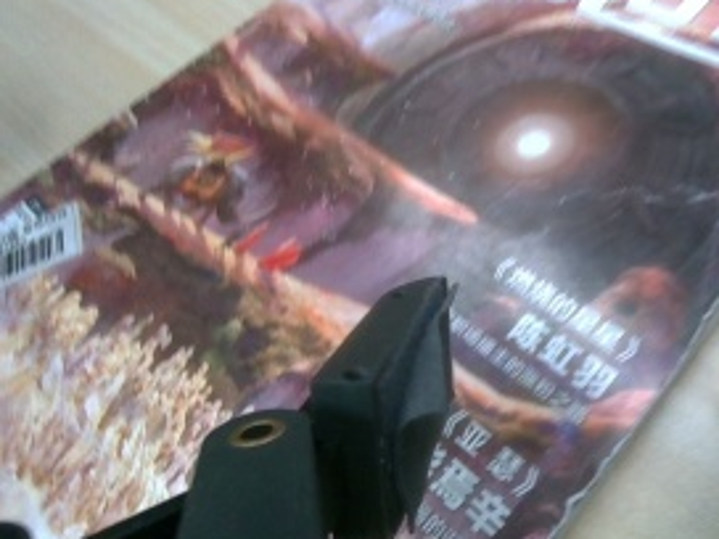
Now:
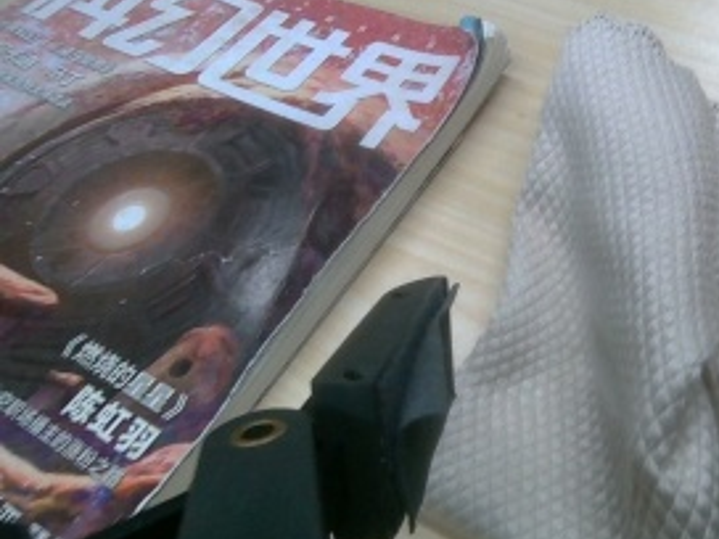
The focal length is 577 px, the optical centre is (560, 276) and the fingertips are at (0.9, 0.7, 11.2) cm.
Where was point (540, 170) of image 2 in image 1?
out of view
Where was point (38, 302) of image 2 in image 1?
[460, 220]
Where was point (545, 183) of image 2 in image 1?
out of view
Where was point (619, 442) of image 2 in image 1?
out of view
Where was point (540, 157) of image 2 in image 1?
out of view
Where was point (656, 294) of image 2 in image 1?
out of view
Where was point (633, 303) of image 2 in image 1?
out of view
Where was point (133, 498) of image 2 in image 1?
[602, 439]
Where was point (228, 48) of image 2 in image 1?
out of view
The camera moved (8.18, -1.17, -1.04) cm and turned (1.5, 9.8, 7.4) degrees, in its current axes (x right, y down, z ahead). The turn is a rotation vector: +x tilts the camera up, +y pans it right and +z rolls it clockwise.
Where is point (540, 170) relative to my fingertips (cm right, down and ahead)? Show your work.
Match in image 1: out of view, so can't triangulate
Depth: about 15.5 cm
Right of the camera = (x - centre x) * depth / focal length = (540 - 560) * 15.5 / 577 = -0.5 cm
Down from the camera = (y - centre y) * depth / focal length = (170 - 276) * 15.5 / 577 = -2.8 cm
Offset = (right, down, depth) - fingertips = (-0.5, -2.8, 15.5) - (0.9, 0.7, 11.2) = (-1.4, -3.5, 4.3) cm
Would the fingertips close on that exact spot? no
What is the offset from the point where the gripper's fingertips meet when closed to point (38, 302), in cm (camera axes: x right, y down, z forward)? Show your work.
Match in image 1: (460, 220)
Lens distortion: small
Corrected for the turn = (460, 220) rotated by (-1.5, -9.8, -7.4) degrees = (349, 253)
Disparity in x = 349 - 38 = 311 px
Pixels from centre = 349 - 560 = -211 px
Depth = (focal length * move right - pixels from centre * move ahead) / disparity = (577 * 8.18 - (-211) * (-1.04)) / 311 = (4719.86 - 219.44) / 311 = 4500.42 / 311 = 14.5 cm
Right of the camera: about -13.3 cm
Down from the camera: about 0.7 cm
Offset = (right, down, depth) - fingertips = (-13.3, 0.7, 14.5) - (0.9, 0.7, 11.2) = (-14.2, 0.0, 3.3) cm
Would the fingertips close on that exact spot? no
